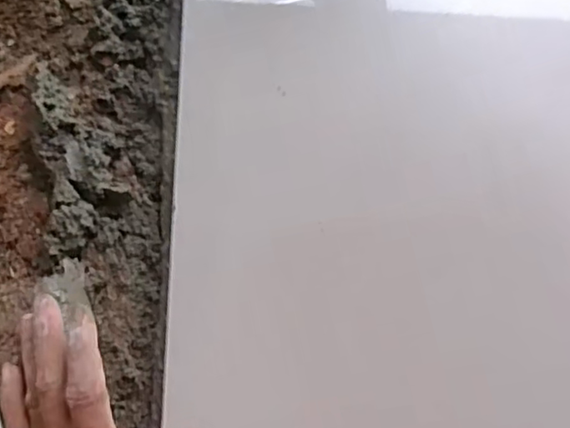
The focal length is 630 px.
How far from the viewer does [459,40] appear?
45.4 cm

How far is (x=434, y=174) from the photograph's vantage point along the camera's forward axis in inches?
17.72

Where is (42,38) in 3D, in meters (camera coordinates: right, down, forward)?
(-0.173, -0.126, 0.428)

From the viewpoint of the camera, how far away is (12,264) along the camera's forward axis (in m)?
0.403

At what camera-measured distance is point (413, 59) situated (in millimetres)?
451

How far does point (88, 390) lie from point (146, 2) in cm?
26.5

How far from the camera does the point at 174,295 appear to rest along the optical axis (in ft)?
1.215

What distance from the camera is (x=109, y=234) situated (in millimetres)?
399

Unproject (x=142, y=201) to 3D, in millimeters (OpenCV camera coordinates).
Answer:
(-93, -8, 401)

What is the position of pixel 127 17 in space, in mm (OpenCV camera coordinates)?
(-112, -138, 429)

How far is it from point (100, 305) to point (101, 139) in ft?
0.361

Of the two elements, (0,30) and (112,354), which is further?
(0,30)

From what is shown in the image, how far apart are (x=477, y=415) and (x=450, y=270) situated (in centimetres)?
9.5

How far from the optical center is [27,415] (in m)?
0.347

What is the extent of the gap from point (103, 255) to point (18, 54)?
16.3 cm

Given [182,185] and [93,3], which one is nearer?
[182,185]

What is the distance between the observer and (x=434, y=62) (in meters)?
0.453

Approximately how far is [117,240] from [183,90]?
10.6cm

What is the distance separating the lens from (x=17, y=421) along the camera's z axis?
1.145 ft

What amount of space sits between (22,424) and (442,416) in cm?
26.0
